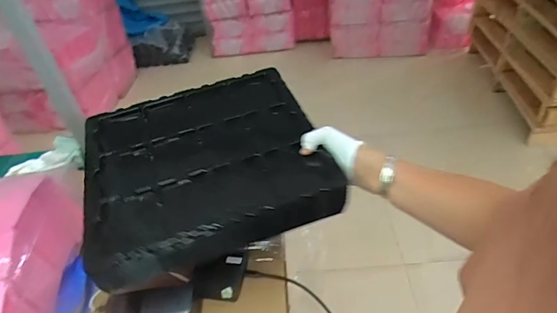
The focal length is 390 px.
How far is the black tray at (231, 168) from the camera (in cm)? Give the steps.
Edge pixels: (82, 254), (334, 159)
Physical size ~ 44.0 cm
Size in pixels = sqrt((334 - 82)**2 + (254 - 159)**2) = 269 px
Distance = focal length * physical size / size in pixels = 390 * 44.0 / 269 = 63.8 cm
